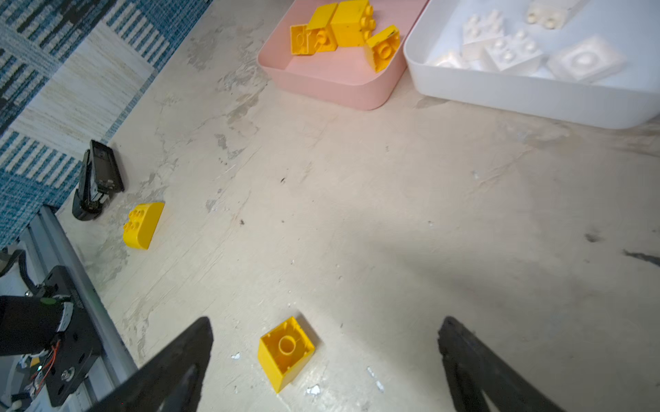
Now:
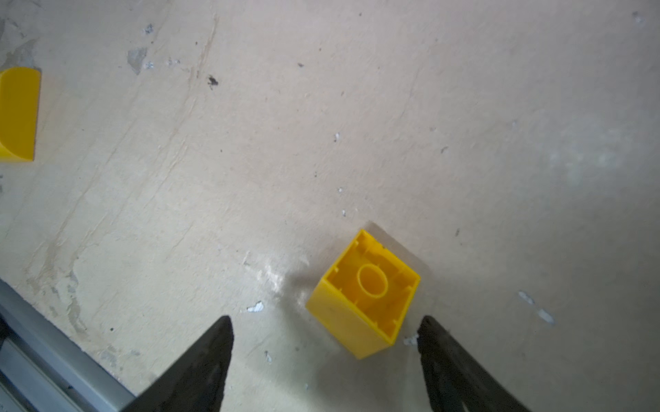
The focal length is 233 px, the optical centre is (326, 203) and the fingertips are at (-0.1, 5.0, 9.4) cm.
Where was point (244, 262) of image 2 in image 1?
[236, 326]
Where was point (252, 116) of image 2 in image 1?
[256, 244]
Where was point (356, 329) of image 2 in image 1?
[272, 372]
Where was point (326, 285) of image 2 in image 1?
[261, 342]
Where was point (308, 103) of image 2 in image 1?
[282, 241]
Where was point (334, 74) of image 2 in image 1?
[296, 228]
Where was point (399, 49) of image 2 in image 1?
[327, 221]
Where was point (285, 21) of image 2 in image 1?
[280, 198]
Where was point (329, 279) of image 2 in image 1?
[262, 340]
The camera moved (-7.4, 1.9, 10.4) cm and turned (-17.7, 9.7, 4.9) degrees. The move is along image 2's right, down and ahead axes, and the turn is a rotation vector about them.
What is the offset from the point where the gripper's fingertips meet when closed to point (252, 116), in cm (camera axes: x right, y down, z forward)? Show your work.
Same point in image 1: (256, 244)
Lens distortion: small, but non-square pixels can throw off triangulation
Estimated depth ≈ 13.0 cm
Right of the camera ≈ -4.2 cm
Down from the camera ≈ -4.5 cm
Offset = (right, down, depth) − fingertips = (-4.2, -4.5, 13.0) − (-0.1, 5.0, 9.4) = (-4.1, -9.5, 3.6) cm
Between the fingers? no
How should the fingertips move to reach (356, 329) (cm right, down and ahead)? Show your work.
Same point in image 1: (272, 372)
Lens distortion: small
With the camera's turn undone = (272, 372) rotated by (17.7, -9.7, -4.9) degrees = (251, 290)
Parallax in x = 251 − 356 = -105 px
Pixels from centre = 251 − 326 = -75 px
Depth = (focal length × move right − pixels from centre × move ahead) ÷ parallax = (233 × (-7.4) − (-75) × 10.4) ÷ (-105) = (-1724.2 − (-780)) ÷ (-105) = -944.2 ÷ (-105) = 9.0 cm
Right of the camera ≈ 1.1 cm
Down from the camera ≈ 4.6 cm
Offset = (right, down, depth) − fingertips = (1.1, 4.6, 9.0) − (-0.1, 5.0, 9.4) = (1.2, -0.4, -0.4) cm
Between the fingers? yes
